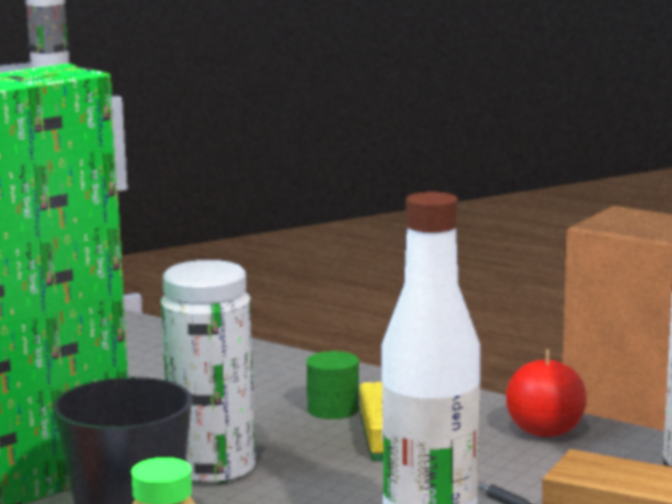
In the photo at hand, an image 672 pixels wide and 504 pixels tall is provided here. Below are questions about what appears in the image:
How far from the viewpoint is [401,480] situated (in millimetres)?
1021

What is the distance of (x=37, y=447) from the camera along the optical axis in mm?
1126

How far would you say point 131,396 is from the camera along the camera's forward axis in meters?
1.090

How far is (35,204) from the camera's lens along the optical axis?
108.6 centimetres

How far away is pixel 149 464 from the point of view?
0.853m

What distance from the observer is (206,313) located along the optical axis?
3.653ft

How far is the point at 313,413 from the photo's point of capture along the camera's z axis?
127.5 centimetres
